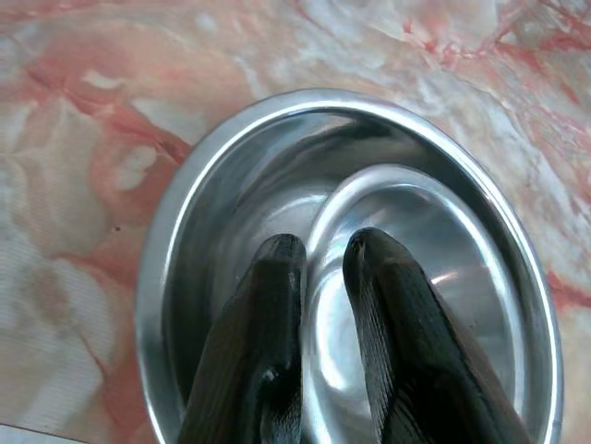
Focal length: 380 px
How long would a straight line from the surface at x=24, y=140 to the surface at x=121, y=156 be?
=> 3.3 centimetres
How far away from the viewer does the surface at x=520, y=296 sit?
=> 15.8 centimetres
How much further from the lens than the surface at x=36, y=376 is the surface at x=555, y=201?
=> 15.8 centimetres
